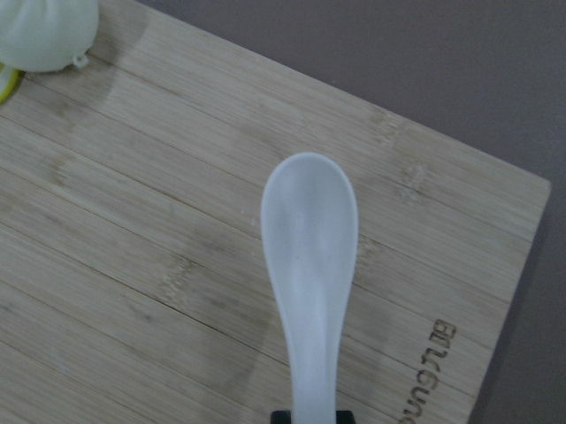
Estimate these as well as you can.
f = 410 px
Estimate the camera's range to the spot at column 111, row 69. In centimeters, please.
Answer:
Roughly 20.7 cm.
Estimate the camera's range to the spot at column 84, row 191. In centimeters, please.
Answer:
Roughly 19.4 cm.
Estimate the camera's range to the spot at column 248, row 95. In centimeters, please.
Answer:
Roughly 20.6 cm.
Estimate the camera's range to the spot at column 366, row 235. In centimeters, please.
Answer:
Roughly 19.3 cm.
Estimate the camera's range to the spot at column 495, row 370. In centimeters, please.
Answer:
Roughly 19.5 cm.
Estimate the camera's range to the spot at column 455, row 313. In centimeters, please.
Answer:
Roughly 18.7 cm.
